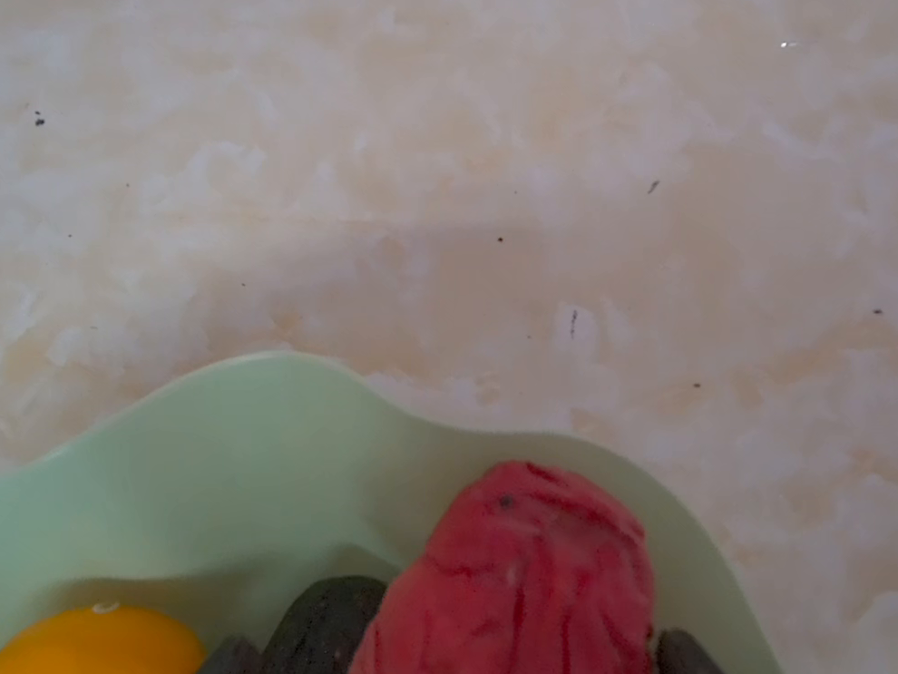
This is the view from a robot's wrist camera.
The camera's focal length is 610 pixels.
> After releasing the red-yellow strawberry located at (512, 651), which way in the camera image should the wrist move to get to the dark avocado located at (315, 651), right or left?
left
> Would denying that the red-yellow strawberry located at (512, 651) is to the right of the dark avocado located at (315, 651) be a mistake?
yes
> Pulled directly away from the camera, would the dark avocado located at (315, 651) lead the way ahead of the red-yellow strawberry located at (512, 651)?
yes
